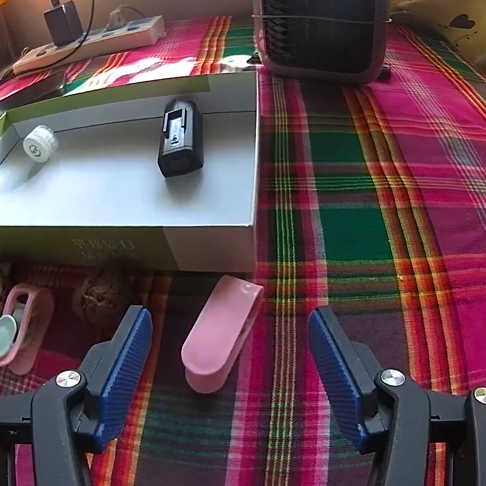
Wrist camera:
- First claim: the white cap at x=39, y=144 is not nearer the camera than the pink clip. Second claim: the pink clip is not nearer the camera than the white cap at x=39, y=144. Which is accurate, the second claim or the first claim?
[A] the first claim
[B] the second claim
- A
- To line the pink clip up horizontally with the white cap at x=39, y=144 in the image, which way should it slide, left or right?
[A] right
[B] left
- B
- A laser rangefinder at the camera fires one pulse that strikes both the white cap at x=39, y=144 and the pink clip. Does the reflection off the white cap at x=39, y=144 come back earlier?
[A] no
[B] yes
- A
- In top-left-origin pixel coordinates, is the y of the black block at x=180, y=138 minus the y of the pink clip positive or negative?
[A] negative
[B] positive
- A
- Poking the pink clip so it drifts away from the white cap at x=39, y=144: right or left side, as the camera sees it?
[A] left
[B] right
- A
